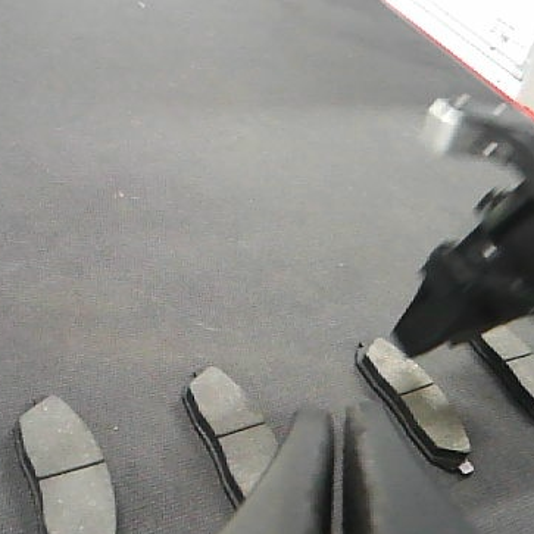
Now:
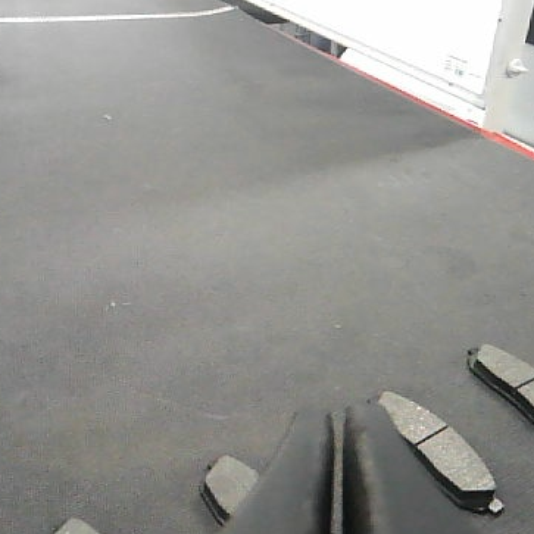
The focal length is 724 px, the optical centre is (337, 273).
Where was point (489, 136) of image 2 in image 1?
[520, 109]
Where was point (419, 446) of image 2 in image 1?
[403, 397]
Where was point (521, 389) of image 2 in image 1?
[510, 362]
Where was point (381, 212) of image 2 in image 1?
[401, 162]
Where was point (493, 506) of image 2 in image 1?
[464, 468]
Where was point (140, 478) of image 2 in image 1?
[124, 371]
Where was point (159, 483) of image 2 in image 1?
[142, 379]
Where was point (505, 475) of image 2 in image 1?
[480, 441]
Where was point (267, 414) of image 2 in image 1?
[258, 335]
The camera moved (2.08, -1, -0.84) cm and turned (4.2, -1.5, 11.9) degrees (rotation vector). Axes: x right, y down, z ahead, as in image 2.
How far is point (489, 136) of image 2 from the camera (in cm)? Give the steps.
In image 1: (520, 109)
Lens distortion: small
Without the rotation = (520, 109) rotated by (-4.2, 1.5, -11.9) degrees = (505, 127)
Disparity in x = 505 − 489 = 16 px
Pixels from centre = 505 − 337 = 168 px
Depth = (focal length × move right − pixels from centre × move ahead) / disparity = (724 × 2.08 − 168 × (-0.84)) / 16 = (1505.92 − (-141.12)) / 16 = 1647.04 / 16 = 102.9 cm
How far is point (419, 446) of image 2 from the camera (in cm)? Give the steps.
In image 1: (403, 397)
Lens distortion: small
Without the rotation = (403, 397) rotated by (-4.2, 1.5, -11.9) degrees = (453, 434)
Disparity in x = 453 − 419 = 34 px
Pixels from centre = 453 − 337 = 116 px
Depth = (focal length × move right − pixels from centre × move ahead) / disparity = (724 × 2.08 − 116 × (-0.84)) / 34 = (1505.92 − (-97.44)) / 34 = 1603.36 / 34 = 47.2 cm
